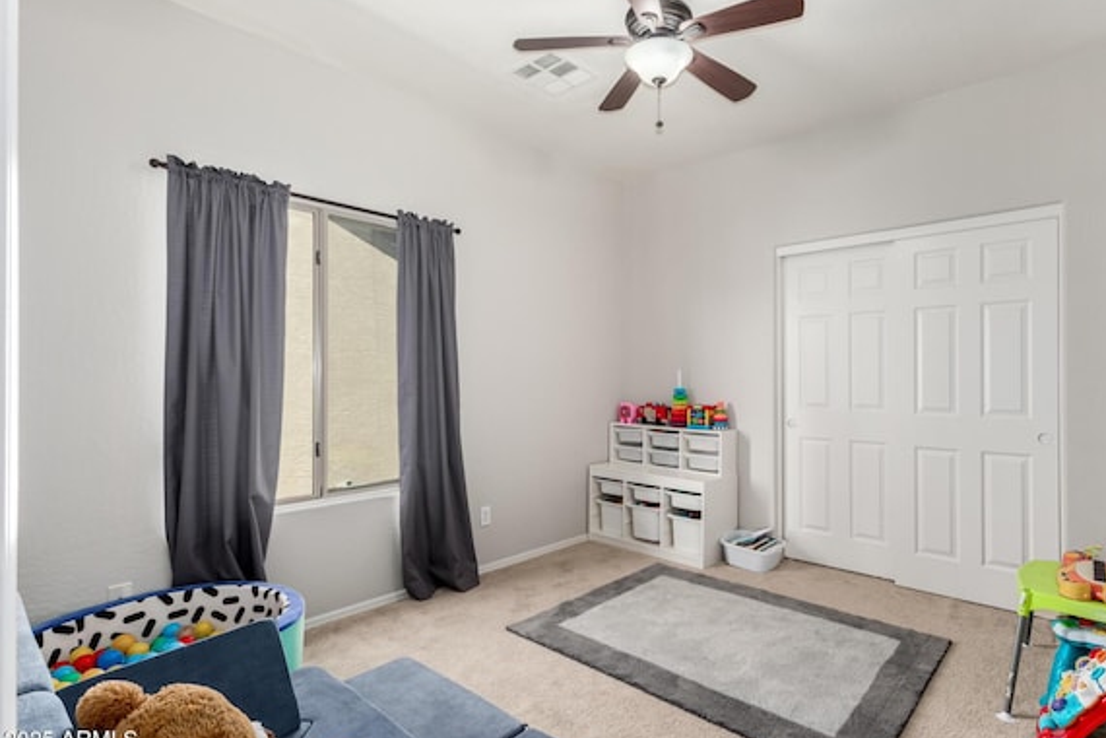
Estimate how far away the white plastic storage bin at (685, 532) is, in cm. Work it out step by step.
Endpoints: (686, 515), (686, 553)
True span ≈ 23.9 cm
Span in the image = 553 - 515 = 38 px
Focal length ≈ 610 px
Depth = focal length * true span / span in the image = 610 * 23.9 / 38 = 383.7 cm
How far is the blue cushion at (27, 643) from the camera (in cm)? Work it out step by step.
Endpoints: (20, 596), (21, 695)
True span ≈ 19.9 cm
Span in the image = sqrt((21 - 20)^2 + (695 - 596)^2) = 99 px
Depth = focal length * true span / span in the image = 610 * 19.9 / 99 = 122.6 cm
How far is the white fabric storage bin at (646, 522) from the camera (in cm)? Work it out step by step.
Endpoints: (645, 506), (645, 542)
True span ≈ 24.2 cm
Span in the image = 542 - 506 = 36 px
Depth = focal length * true span / span in the image = 610 * 24.2 / 36 = 410.1 cm
